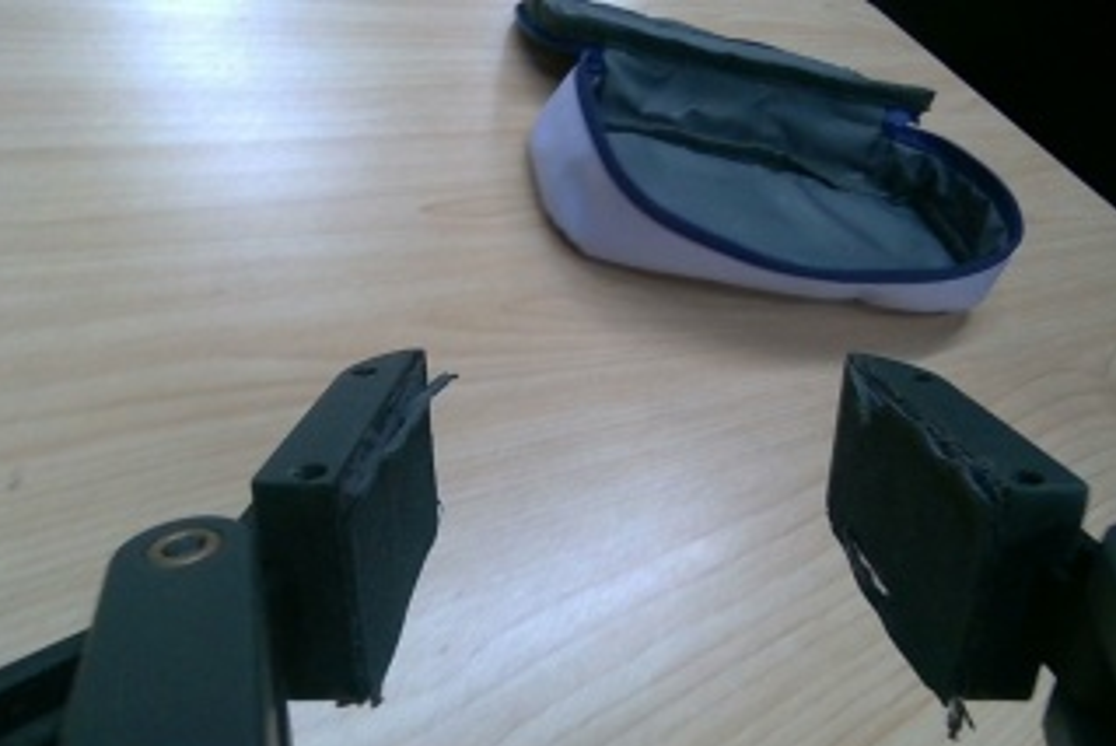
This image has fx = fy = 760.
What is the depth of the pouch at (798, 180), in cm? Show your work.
Actual span ≈ 21.9 cm
Edge pixels: (540, 116), (1019, 235)
Apparent span = sqrt((1019 - 540)^2 + (235 - 116)^2) = 494 px
Depth = focal length * actual span / apparent span = 760 * 21.9 / 494 = 33.7 cm
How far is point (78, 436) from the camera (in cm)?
19.3
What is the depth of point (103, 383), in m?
0.204
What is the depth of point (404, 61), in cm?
34.8
